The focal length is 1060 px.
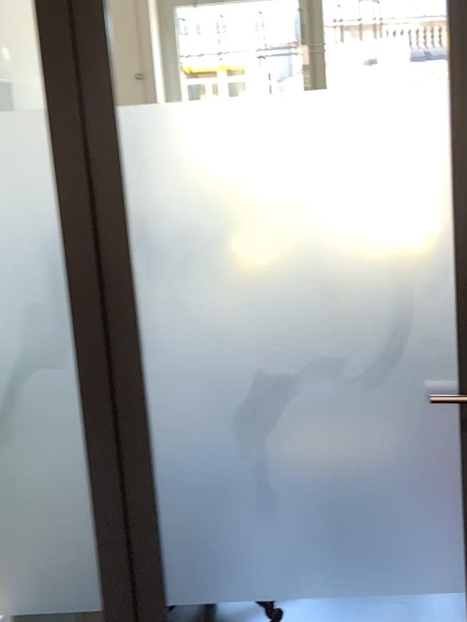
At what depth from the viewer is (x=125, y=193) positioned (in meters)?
2.49

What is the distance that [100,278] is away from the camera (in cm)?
251

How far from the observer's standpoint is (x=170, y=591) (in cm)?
265

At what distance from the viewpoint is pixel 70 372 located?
8.38 ft

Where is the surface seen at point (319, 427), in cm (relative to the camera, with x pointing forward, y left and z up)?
(255, -21, -28)

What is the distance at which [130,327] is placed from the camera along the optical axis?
2.54 meters

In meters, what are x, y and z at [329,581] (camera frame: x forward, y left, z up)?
(2.60, -0.24, -0.67)

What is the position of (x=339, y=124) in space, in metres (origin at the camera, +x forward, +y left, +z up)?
(2.44, -0.24, 0.43)

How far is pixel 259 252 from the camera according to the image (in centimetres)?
250

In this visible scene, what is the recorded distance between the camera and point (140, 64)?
2456mm

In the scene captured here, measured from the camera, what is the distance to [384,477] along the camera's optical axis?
255 cm

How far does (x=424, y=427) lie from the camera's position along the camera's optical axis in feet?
8.30
